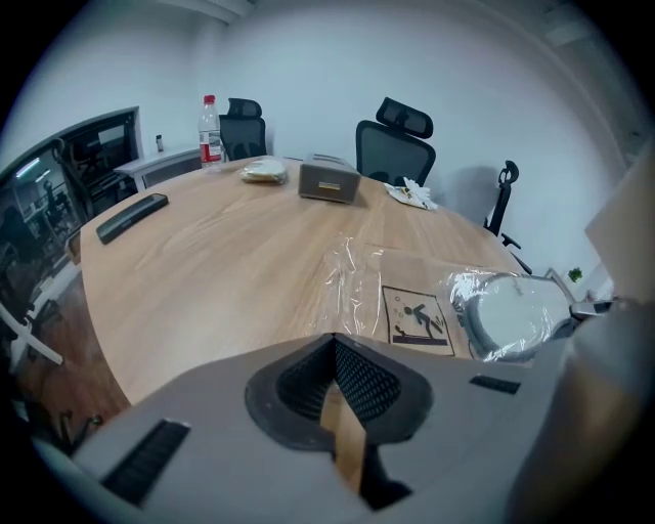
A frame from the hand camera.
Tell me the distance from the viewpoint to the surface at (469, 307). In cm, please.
16

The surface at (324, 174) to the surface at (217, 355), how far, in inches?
12

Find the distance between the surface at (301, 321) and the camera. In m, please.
0.12

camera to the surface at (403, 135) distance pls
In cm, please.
69

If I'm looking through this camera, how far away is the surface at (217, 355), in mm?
83

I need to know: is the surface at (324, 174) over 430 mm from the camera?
no

